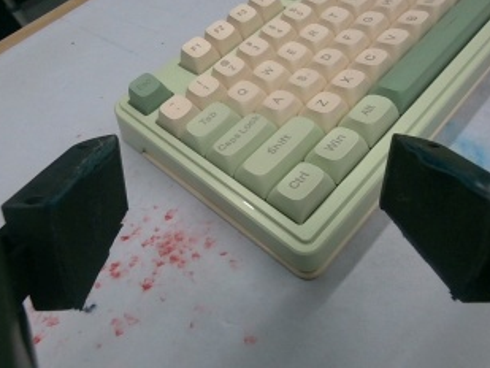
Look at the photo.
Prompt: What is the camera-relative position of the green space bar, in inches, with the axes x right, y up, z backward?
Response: (3.0, 1.7, -6.1)

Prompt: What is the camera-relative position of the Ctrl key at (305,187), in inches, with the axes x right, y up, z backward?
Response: (1.0, -0.1, -5.2)

